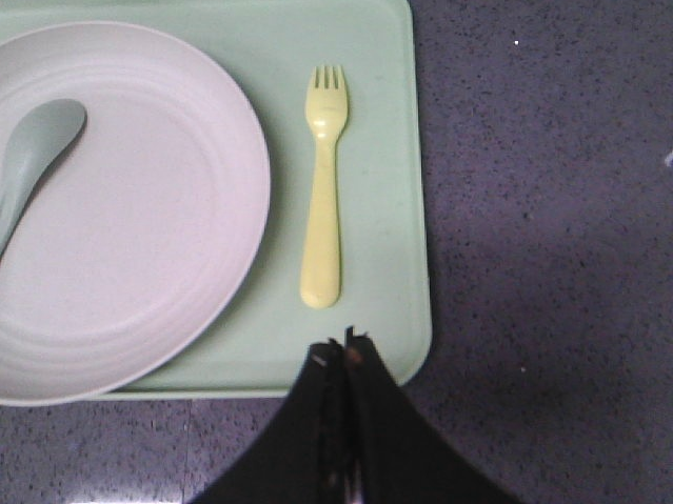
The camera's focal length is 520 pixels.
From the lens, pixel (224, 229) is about 0.30 meters away.
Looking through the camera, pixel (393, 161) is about 0.31 meters away.
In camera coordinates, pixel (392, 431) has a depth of 0.08 meters.
